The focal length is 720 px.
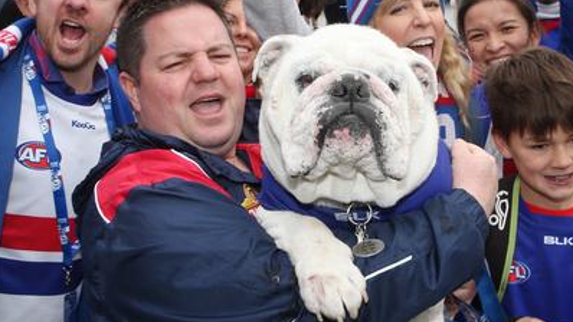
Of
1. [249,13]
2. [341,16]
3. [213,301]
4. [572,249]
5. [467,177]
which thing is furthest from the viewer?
[341,16]

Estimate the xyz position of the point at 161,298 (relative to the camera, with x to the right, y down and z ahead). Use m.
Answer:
(-0.29, 0.32, 1.70)

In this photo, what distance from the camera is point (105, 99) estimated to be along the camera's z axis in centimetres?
282

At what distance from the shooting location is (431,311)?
205 centimetres

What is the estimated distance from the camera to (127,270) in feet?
5.74

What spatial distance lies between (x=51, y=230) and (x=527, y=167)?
66.3 inches

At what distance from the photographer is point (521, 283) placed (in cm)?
250

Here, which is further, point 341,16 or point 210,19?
point 341,16

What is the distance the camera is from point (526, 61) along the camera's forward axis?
2.71 metres

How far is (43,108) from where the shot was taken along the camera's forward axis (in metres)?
2.57

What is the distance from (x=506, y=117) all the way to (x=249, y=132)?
1.01 m

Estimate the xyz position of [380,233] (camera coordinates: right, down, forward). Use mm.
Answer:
(246, 189, 1882)

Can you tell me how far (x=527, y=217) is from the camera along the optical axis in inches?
101

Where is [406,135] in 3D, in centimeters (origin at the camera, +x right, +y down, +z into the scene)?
(31, -6, 186)

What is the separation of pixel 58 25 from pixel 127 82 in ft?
1.67

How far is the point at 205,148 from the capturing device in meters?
2.31

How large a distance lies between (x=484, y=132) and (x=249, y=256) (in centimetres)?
169

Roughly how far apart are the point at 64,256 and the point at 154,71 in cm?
74

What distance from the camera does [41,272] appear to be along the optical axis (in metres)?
2.49

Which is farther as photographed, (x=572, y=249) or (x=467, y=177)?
(x=572, y=249)

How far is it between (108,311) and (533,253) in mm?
1456

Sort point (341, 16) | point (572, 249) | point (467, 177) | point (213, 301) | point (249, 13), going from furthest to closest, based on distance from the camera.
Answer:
point (341, 16) → point (249, 13) → point (572, 249) → point (467, 177) → point (213, 301)
